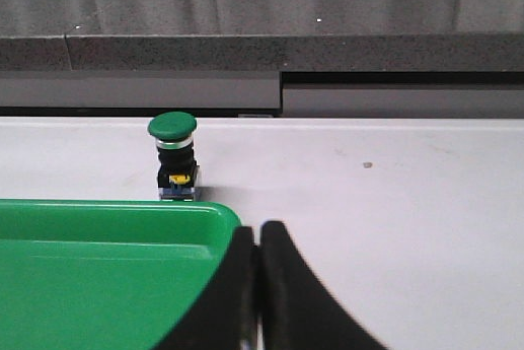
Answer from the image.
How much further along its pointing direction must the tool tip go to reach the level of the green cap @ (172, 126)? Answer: Roughly 27 centimeters
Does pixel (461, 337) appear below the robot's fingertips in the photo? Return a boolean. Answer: True
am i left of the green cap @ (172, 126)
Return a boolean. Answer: False
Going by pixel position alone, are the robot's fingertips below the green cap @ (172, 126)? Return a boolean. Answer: True
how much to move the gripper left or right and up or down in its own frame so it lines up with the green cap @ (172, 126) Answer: 7 centimeters to the left, 7 centimeters down
